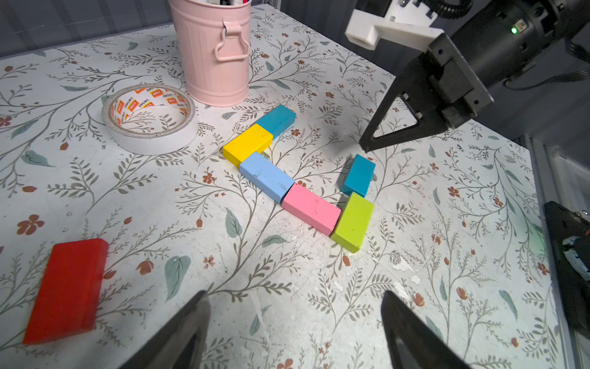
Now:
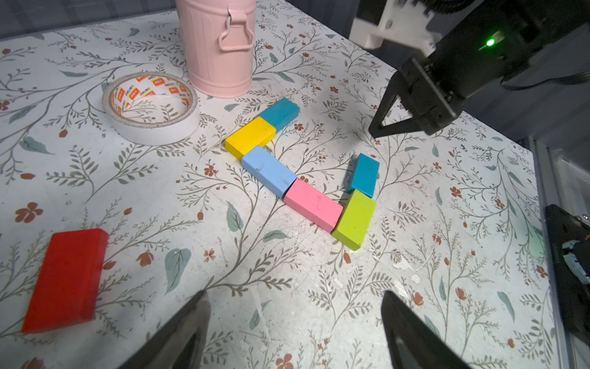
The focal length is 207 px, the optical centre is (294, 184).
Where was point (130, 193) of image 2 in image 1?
[130, 203]
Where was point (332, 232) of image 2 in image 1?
[330, 236]
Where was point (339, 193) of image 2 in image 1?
[337, 196]
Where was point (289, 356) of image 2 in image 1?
[290, 361]
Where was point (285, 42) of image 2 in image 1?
[280, 51]
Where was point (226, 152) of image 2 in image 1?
[224, 159]
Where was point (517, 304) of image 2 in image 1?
[519, 302]
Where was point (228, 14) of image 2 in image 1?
[223, 26]
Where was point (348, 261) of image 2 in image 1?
[348, 264]
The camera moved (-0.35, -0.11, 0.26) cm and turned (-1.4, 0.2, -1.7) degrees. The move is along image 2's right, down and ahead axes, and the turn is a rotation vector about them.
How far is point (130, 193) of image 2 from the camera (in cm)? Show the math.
Same point in image 1: (130, 203)
Lens distortion: small
With the camera's turn undone = (130, 203) rotated by (1.4, -0.2, 1.7) degrees = (129, 193)
Parallax in x = 129 - 130 = -1 px, too small to triangulate
Estimated depth ≈ 19.7 cm
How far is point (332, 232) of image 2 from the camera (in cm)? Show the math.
Same point in image 1: (330, 236)
Lens distortion: small
With the camera's turn undone = (330, 236) rotated by (1.4, -0.2, 1.7) degrees = (328, 232)
Parallax in x = 328 - 332 = -4 px, too small to triangulate
Estimated depth ≈ 22.2 cm
